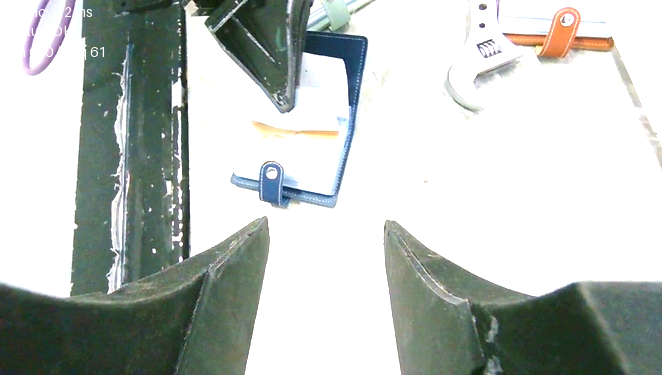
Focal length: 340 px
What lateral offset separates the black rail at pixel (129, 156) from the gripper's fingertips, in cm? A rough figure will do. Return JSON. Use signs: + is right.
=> {"right_cm": -21}
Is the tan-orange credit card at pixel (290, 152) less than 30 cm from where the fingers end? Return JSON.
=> {"result": true}
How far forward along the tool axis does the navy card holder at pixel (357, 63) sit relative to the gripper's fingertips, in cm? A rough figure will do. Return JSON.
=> {"result_cm": 21}
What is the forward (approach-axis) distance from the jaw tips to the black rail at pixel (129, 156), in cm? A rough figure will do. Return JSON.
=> {"result_cm": 17}
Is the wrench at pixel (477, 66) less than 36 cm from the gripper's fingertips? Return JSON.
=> {"result": true}
